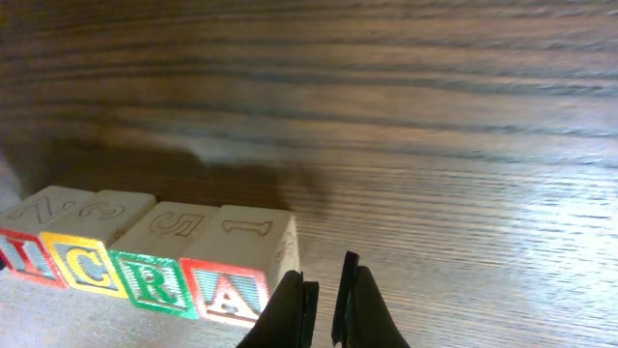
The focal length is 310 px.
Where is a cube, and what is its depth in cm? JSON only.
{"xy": [147, 251], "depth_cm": 10.9}
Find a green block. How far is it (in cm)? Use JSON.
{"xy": [153, 280], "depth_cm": 11.3}
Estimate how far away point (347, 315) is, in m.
0.077
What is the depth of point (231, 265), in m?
0.100
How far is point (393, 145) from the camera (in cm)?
9.8
